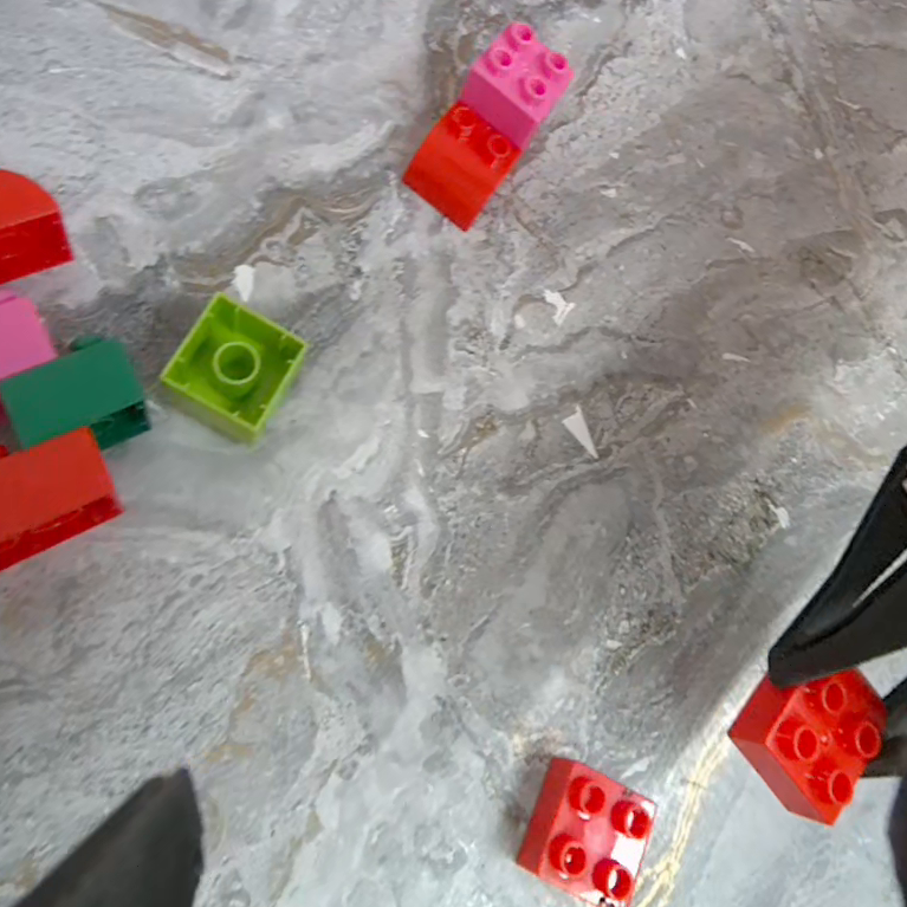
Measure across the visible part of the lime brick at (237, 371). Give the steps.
Actual span: about 3.3 cm
Edge pixels: (186, 339), (279, 397)
Apparent span = sqrt((279 - 186)^2 + (397 - 339)^2) = 110 px
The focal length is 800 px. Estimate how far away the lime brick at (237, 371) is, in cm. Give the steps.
Distance from the camera = focal length * actual span / apparent span = 800 * 3.3 / 110 = 24.0 cm
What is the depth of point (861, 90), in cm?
43.5
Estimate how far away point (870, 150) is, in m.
0.42
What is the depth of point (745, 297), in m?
0.36
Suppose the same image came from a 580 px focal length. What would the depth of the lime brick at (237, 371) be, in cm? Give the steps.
Distance from the camera = focal length * actual span / apparent span = 580 * 3.3 / 110 = 17.4 cm
